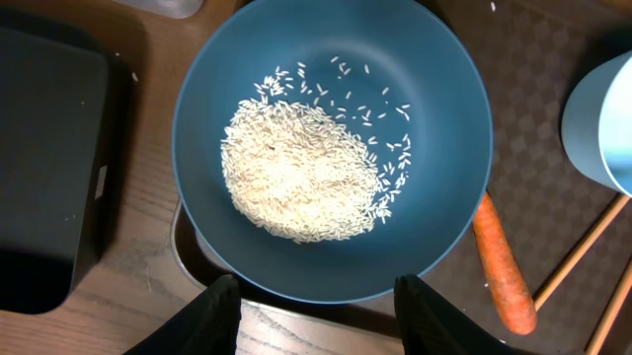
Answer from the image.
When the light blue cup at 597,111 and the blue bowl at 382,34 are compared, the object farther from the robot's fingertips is the light blue cup.
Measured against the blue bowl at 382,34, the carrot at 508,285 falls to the right in the image.
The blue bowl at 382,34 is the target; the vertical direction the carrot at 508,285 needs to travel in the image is up.
